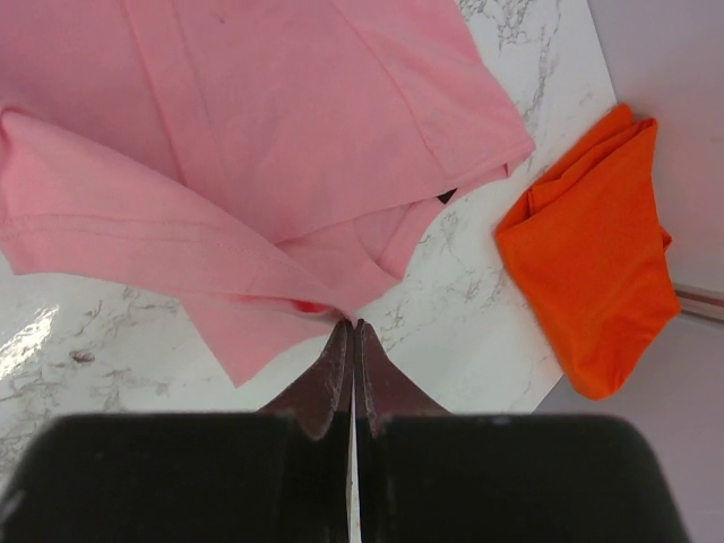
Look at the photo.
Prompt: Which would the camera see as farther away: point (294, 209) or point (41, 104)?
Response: point (294, 209)

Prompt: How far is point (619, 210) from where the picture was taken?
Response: about 419 mm

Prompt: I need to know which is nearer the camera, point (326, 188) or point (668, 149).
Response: point (326, 188)

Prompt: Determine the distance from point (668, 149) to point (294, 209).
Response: about 374 mm

